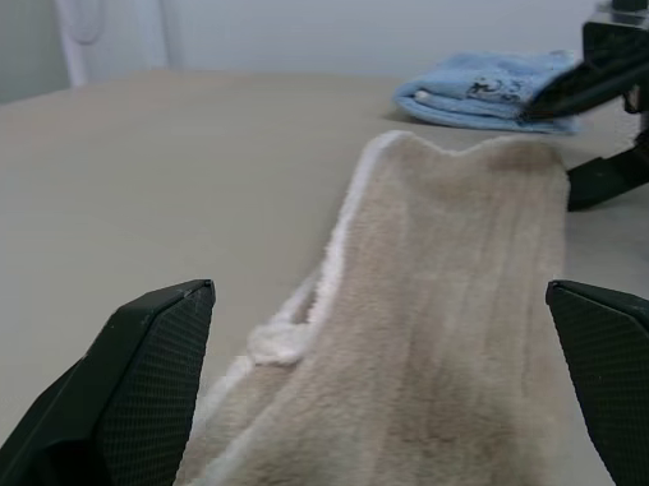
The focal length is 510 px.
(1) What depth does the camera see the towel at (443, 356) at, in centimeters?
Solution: About 16.2 centimeters.
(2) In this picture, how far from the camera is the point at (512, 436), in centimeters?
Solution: About 13.2 centimeters.
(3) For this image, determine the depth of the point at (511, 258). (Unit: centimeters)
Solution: About 21.9 centimeters.
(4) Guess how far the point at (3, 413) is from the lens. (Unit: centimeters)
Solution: About 15.7 centimeters.
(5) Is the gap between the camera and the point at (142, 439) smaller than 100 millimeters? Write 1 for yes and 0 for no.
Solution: 1
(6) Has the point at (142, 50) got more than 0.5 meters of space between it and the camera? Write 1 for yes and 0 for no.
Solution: 1
